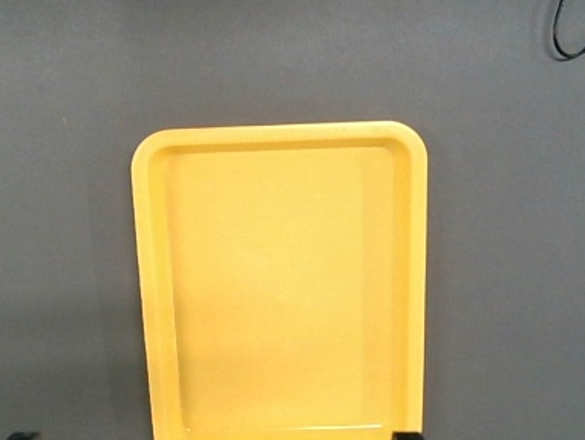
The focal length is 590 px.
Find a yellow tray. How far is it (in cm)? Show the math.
Pixel: (279, 233)
Edge pixels: (142, 300), (422, 290)
Size in pixels = √((422 - 142)² + (300 - 290)²) = 280 px
Physical size ≈ 26.4 cm
Distance from the camera = focal length · physical size / size in pixels = 590 · 26.4 / 280 = 55.6 cm
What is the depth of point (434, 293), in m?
0.579
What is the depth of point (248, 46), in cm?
53.8
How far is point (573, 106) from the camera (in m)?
0.539
